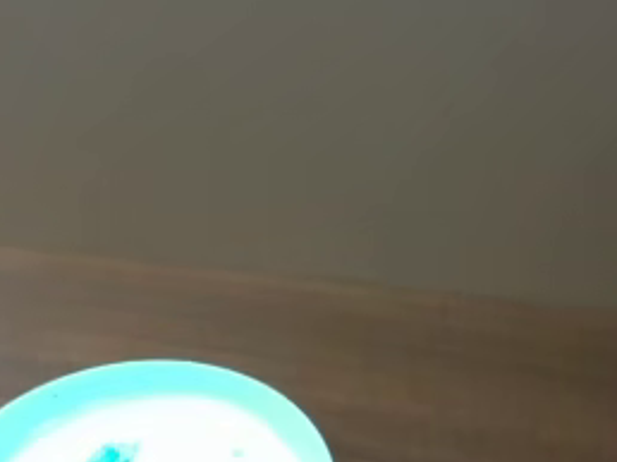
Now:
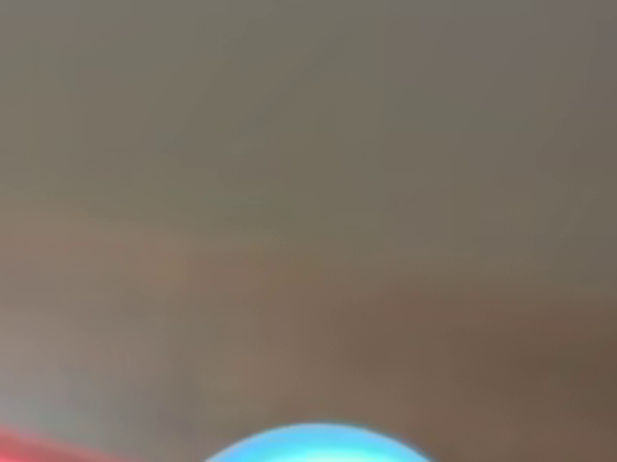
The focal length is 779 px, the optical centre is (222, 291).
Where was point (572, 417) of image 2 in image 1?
[412, 387]
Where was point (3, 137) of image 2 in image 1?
out of view
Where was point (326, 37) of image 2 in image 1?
[194, 40]
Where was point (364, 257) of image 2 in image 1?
[215, 273]
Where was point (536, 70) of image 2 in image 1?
[379, 81]
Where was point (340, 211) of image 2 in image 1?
[195, 223]
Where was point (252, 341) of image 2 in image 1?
[96, 325]
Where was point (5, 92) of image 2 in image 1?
out of view
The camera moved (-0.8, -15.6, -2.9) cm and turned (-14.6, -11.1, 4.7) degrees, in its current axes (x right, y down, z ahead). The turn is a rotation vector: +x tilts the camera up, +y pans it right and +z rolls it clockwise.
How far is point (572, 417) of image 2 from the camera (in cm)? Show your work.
In image 1: (412, 387)
Lens distortion: small
With the camera's turn undone = (412, 387) rotated by (14.6, 11.1, -4.7) degrees = (583, 163)
Shift in y = 163 - 417 = -254 px
Pixels from centre = 163 - 291 = -128 px
Depth = (focal length × move down - pixels from centre × move ahead) / shift = (779 × (-15.6) - (-128) × (-2.9)) / (-254) = (-12152.4 - 371.2) / (-254) = -12523.6 / (-254) = 49.3 cm
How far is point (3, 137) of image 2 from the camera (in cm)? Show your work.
In image 1: out of view, so can't triangulate
Depth ≈ 73.2 cm
